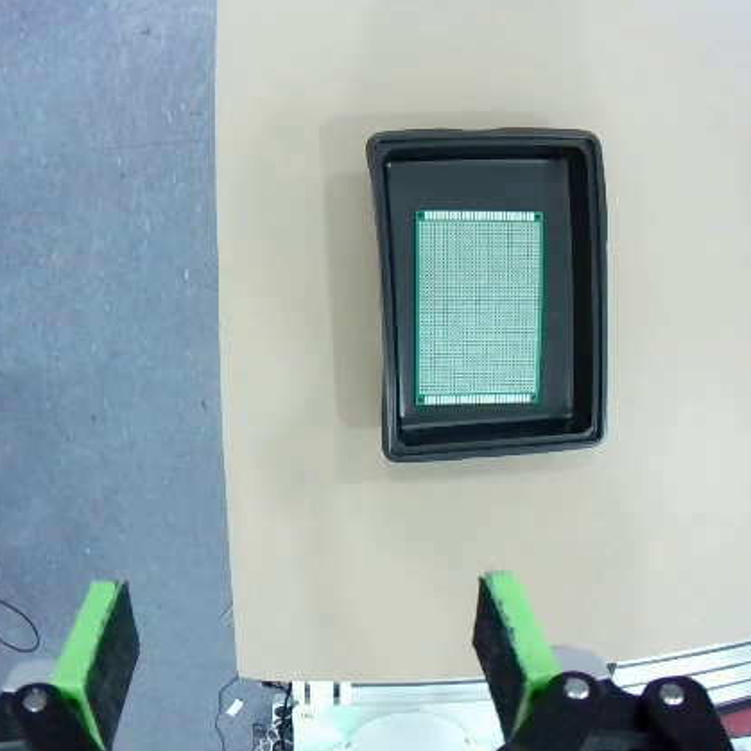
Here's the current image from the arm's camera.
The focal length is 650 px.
<question>Before I go further, how long is the green perforated board at (477,257)?</question>
<answer>4.7 inches</answer>
